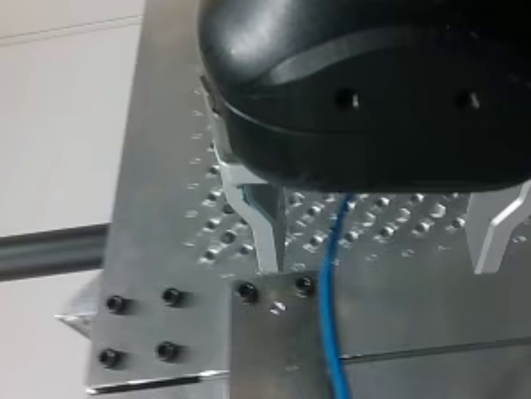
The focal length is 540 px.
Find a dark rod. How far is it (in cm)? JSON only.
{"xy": [59, 252], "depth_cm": 35.6}
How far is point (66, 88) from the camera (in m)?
1.389
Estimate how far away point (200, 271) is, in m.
0.302
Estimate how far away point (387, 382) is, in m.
0.261
